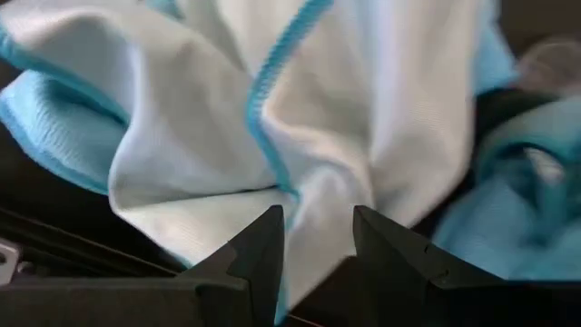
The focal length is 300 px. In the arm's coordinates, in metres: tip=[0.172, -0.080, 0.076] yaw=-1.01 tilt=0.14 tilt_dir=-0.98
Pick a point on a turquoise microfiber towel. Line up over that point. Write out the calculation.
Turquoise microfiber towel: at (509, 228)
Spot straight below the gripper: (291, 152)
Offset right in the image ≈ 0.114 m
Offset up in the image ≈ -0.033 m
Image right, in the arm's axes = (cos(yaw), sin(yaw)) = (cos(-1.01), sin(-1.01)) = (0.532, -0.847)
Image up, in the arm's axes = (-sin(yaw), cos(yaw)) = (0.847, 0.532)
Move = offset right × image right + offset up × image up = 0.114 × (0.532, -0.847) + (-0.033) × (0.847, 0.532) = (0.033, -0.114) m
New position = tip + move = (0.172, -0.080) + (0.033, -0.114) = (0.205, -0.194) m
Length of the move = √(0.033² + (-0.114)²) = 0.119 m
Lined up before the move (within 0.02 m)? 0.119 ≥ 0.02, so no
